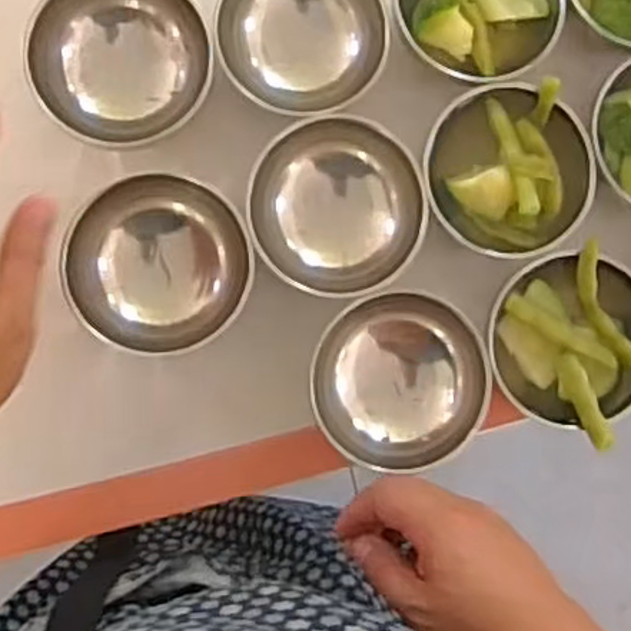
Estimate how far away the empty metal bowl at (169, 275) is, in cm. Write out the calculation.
Edge pixels: (59, 263), (254, 263)
Physical size ~ 12.0 cm
Apparent size = 254 - 59 = 195 px
Focal length ~ 900 px
Depth = focal length * physical size / apparent size = 900 * 12.0 / 195 = 55.4 cm
